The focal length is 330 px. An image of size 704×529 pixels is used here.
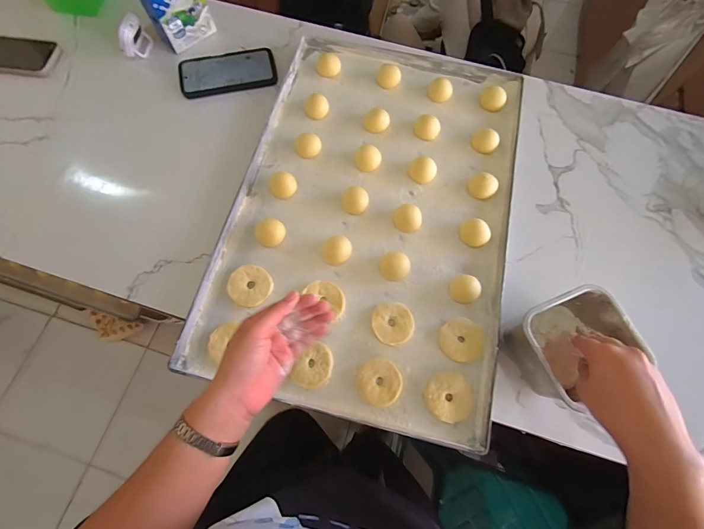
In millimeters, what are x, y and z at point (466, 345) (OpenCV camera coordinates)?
(156, 110, 453)

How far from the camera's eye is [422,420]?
1.398 ft

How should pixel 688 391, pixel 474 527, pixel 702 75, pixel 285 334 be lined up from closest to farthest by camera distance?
pixel 285 334
pixel 688 391
pixel 474 527
pixel 702 75

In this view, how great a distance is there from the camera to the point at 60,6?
1.945 ft

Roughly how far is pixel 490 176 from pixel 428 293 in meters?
0.210

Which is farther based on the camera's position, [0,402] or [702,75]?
[0,402]

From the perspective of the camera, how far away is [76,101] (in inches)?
22.36

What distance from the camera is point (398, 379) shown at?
17.05 inches

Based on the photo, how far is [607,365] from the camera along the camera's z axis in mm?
307

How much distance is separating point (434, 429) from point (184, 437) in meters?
0.291

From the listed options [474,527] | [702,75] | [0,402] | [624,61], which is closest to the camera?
[474,527]

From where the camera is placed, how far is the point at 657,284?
1.589ft

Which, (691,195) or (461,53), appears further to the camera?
(461,53)

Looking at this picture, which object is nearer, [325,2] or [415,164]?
[415,164]

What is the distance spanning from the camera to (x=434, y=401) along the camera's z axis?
421 millimetres

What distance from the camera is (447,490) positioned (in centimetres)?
70.0

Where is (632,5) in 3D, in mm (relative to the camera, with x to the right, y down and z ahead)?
(1135, -1046, 1341)

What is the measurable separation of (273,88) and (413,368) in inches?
20.50

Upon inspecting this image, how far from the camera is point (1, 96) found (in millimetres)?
548

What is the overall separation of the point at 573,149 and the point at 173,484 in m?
0.702

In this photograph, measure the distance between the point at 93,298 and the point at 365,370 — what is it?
2.009ft

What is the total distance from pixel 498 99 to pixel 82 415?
1.495m

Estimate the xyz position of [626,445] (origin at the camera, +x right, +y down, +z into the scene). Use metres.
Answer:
(0.233, 0.154, 0.283)
